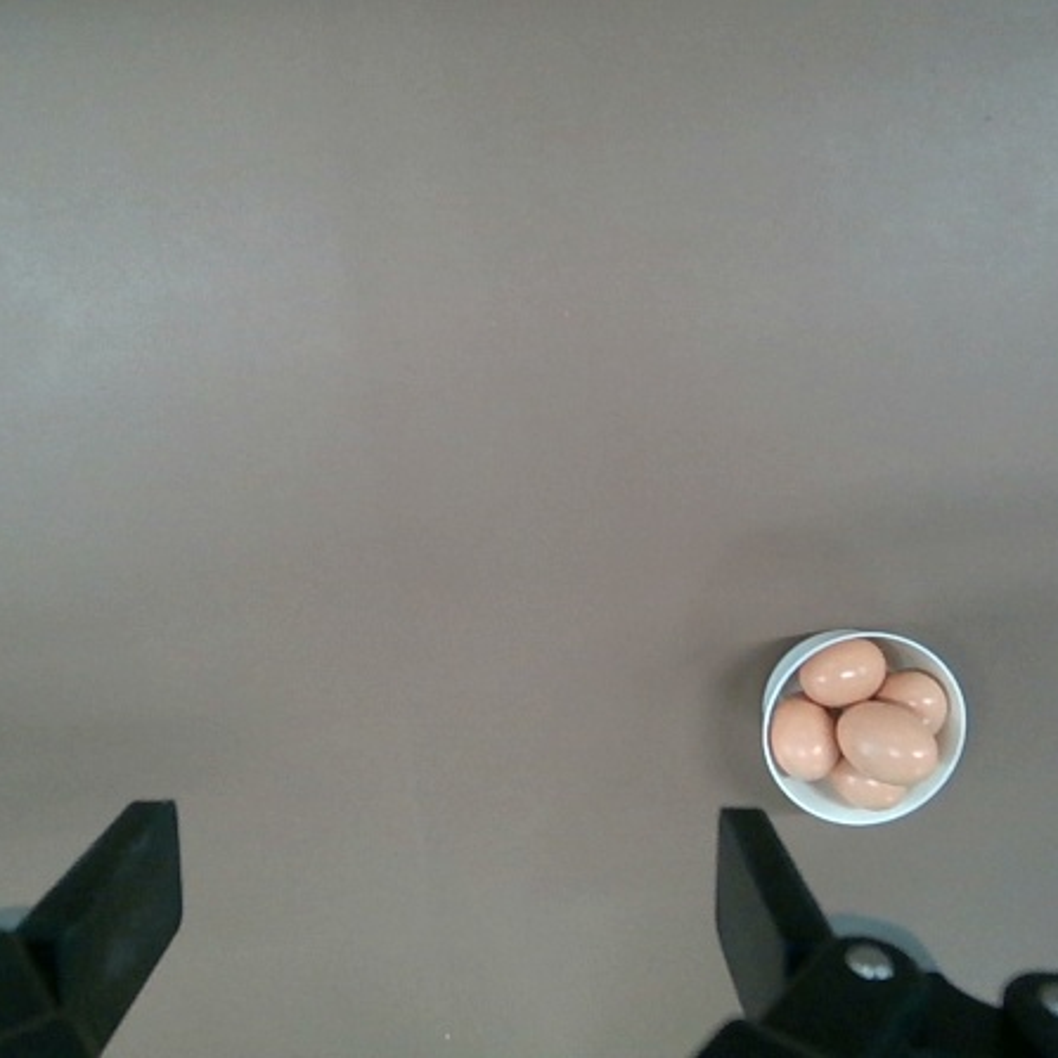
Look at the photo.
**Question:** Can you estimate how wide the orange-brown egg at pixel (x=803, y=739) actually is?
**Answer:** approx. 36 mm

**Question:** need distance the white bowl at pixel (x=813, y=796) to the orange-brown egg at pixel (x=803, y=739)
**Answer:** approx. 42 mm

